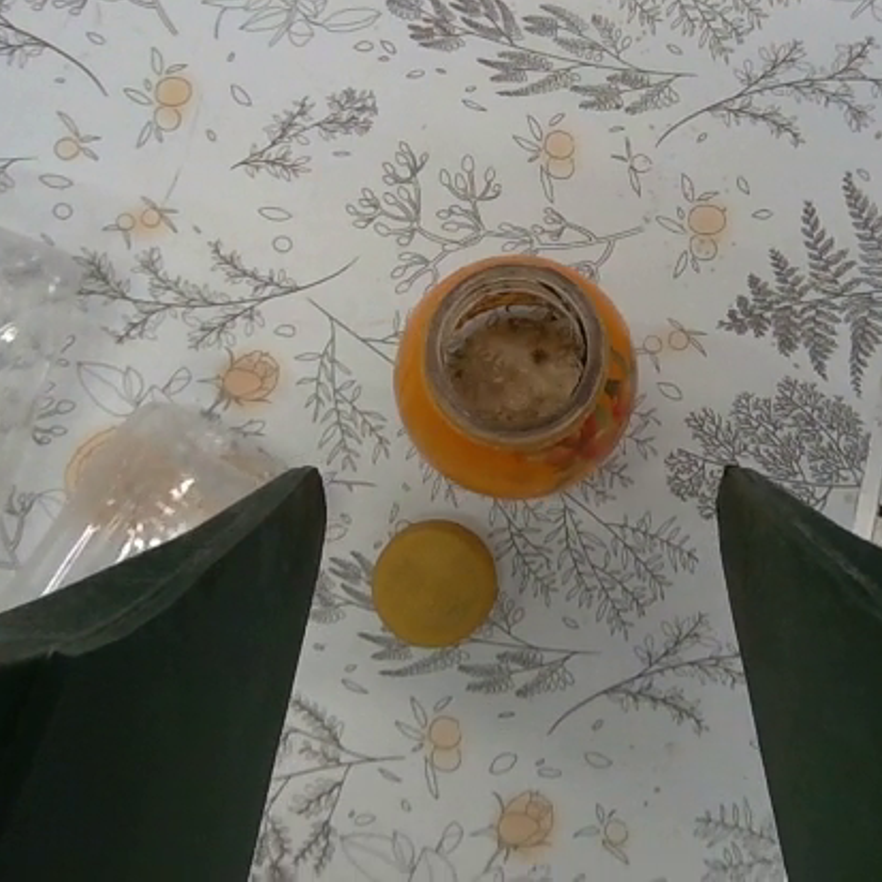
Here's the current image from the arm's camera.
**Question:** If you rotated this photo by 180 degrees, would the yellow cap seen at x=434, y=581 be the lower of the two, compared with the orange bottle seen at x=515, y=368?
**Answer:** no

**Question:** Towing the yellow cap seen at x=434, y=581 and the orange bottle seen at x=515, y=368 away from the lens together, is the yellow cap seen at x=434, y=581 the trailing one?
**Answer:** no

